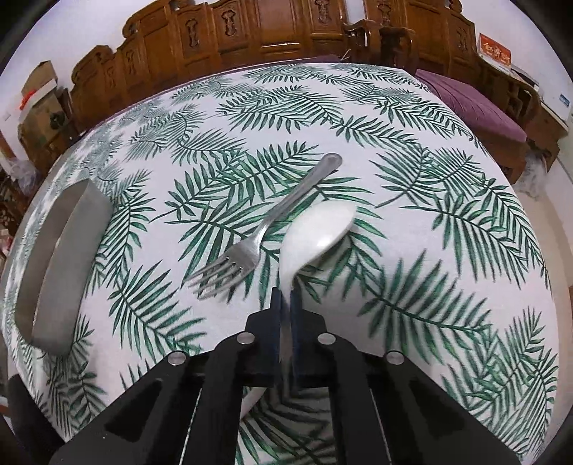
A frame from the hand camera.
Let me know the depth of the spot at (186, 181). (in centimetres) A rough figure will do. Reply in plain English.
I'd say 21 cm.

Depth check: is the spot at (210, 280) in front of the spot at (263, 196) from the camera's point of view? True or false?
True

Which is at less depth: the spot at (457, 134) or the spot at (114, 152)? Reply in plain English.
The spot at (457, 134) is closer.

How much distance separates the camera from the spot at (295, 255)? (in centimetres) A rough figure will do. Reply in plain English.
It's about 13 cm away.

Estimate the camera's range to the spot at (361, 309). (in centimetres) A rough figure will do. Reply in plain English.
Somewhere near 13 cm.

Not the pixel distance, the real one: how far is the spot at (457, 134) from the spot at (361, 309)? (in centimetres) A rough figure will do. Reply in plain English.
Roughly 29 cm.

